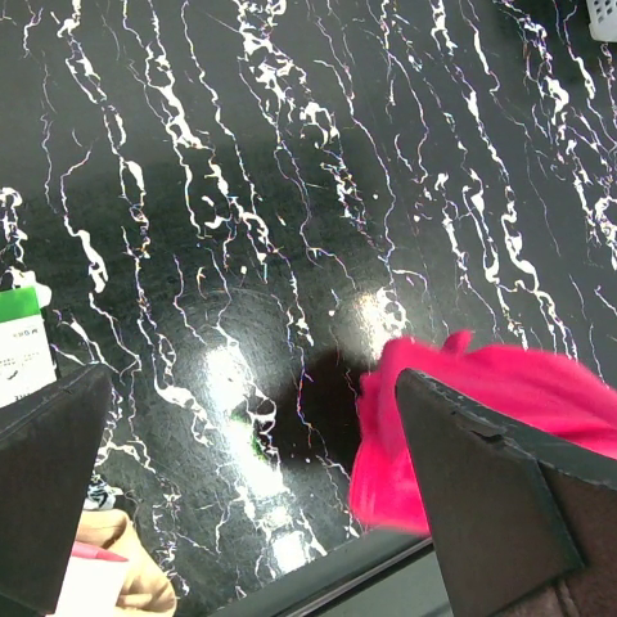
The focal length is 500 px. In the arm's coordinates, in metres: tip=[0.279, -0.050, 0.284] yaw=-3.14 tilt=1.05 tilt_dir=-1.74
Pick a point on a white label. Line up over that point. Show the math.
White label: pixel (9, 352)
Going straight down, the gripper lands at: (159, 386)
Gap right in the picture ~ -0.113 m
Gap up in the picture ~ 0.022 m
Picture right, in the arm's axes = (cos(yaw), sin(yaw)) = (cos(-3.14), sin(-3.14)) = (-1.000, -0.002)
Picture up, in the arm's axes = (-sin(yaw), cos(yaw)) = (0.002, -1.000)
Move = gap right * picture right + gap up * picture up = -0.113 * (-1.000, -0.002) + 0.022 * (0.002, -1.000) = (0.113, -0.022) m
New position = tip + move = (0.279, -0.050) + (0.113, -0.022) = (0.392, -0.072) m
Distance to move = sqrt(0.113**2 + (-0.022)**2) = 0.115 m
Lined up before the move (within 0.02 m)? 0.115 >= 0.02, so no
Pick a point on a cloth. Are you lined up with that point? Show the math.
Cloth: pixel (147, 597)
Going straight down, the gripper lands at: (159, 386)
Gap right in the picture ~ -0.006 m
Gap up in the picture ~ -0.153 m
Picture right, in the arm's axes = (cos(yaw), sin(yaw)) = (cos(-3.14), sin(-3.14)) = (-1.000, -0.002)
Picture up, in the arm's axes = (-sin(yaw), cos(yaw)) = (0.002, -1.000)
Move = gap right * picture right + gap up * picture up = -0.006 * (-1.000, -0.002) + (-0.153) * (0.002, -1.000) = (0.006, 0.153) m
New position = tip + move = (0.279, -0.050) + (0.006, 0.153) = (0.285, 0.103) m
Distance to move = sqrt(0.006**2 + 0.153**2) = 0.153 m
Lined up (within 0.02 m)? 0.153 >= 0.02, so no
